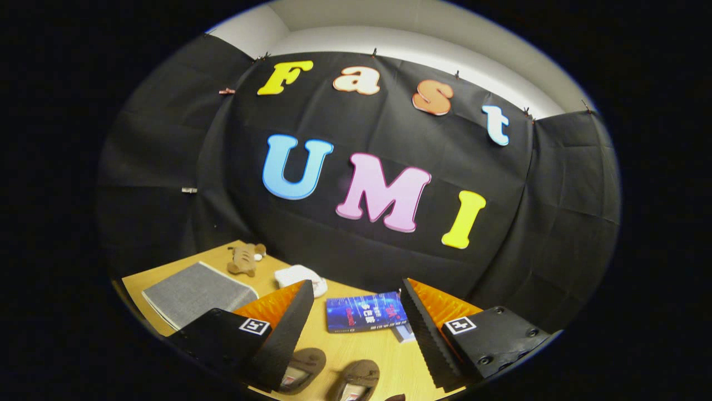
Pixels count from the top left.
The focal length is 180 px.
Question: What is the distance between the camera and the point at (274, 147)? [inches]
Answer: 31.2in

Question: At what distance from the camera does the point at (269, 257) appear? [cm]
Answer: 78.2cm

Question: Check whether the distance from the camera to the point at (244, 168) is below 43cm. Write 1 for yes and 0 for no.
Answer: 0

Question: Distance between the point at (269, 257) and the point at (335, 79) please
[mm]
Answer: 1092mm

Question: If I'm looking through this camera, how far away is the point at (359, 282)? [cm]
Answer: 83.2cm

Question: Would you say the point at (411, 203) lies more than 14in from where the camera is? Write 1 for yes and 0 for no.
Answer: 1

